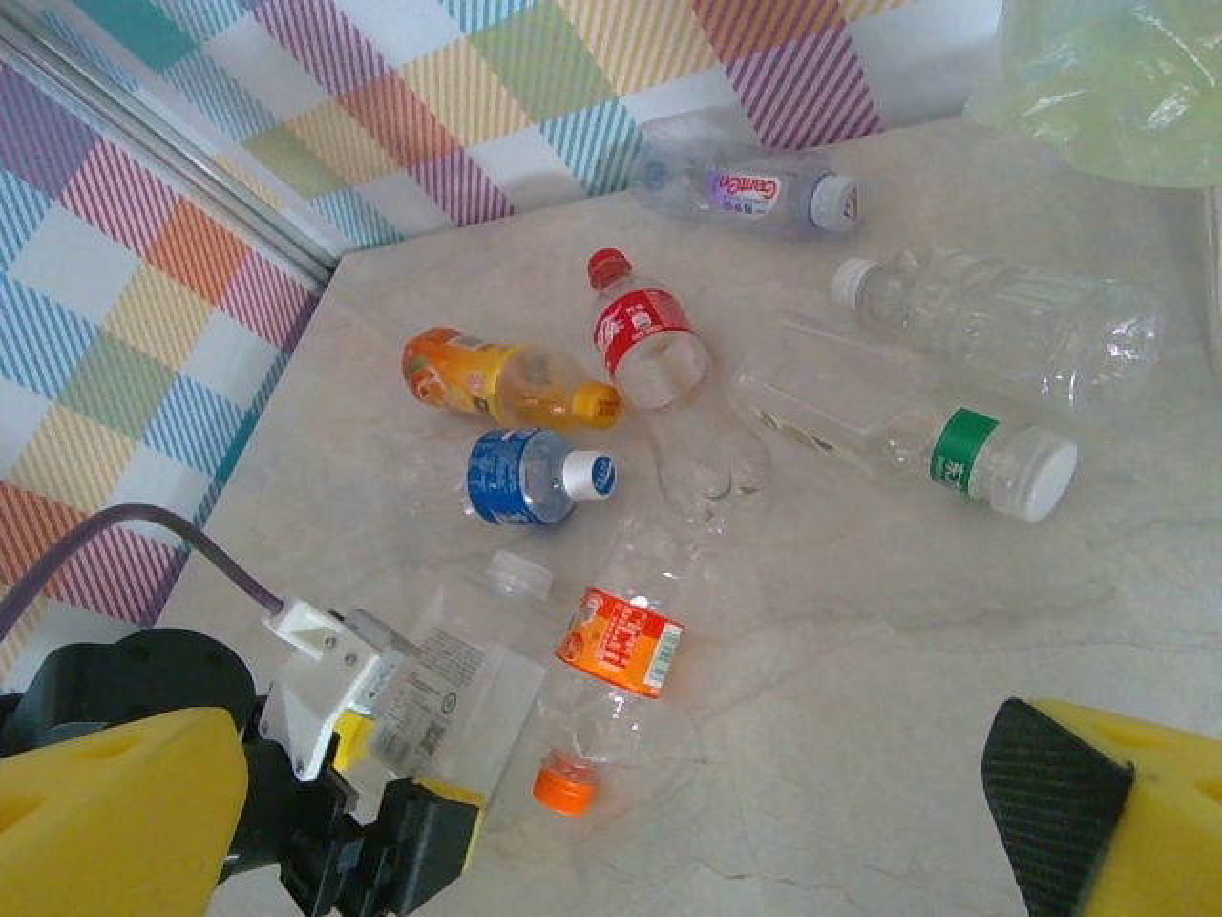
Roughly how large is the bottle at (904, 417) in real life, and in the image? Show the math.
Actual size ~ 16.6 cm
Edge pixels: (748, 357), (1068, 481)
Size in the image = sqrt((1068 - 748)**2 + (481 - 357)**2) = 343 px
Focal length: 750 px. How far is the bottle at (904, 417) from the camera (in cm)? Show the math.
Depth = focal length * actual size / size in the image = 750 * 16.6 / 343 = 36.3 cm
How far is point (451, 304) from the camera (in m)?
0.713
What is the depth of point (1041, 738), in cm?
8.2
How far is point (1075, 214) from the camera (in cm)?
40.1
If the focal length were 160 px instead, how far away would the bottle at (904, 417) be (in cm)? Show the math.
Depth = focal length * actual size / size in the image = 160 * 16.6 / 343 = 7.7 cm
